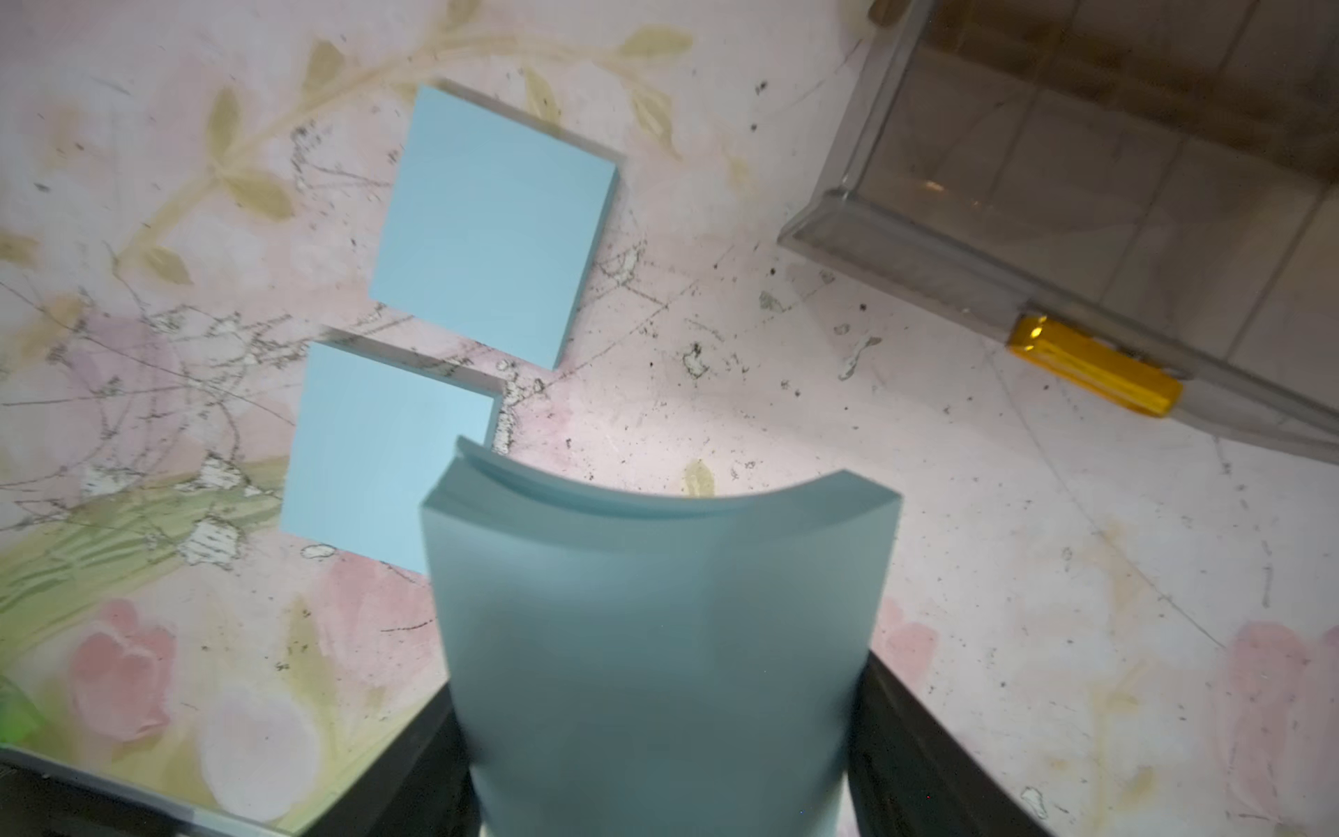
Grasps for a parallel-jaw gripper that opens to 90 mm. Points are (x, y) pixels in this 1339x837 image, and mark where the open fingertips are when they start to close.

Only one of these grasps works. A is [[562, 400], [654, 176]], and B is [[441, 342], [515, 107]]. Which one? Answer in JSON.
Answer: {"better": "B", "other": "slips"}

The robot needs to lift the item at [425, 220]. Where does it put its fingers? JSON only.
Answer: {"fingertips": [[388, 192], [603, 281]]}

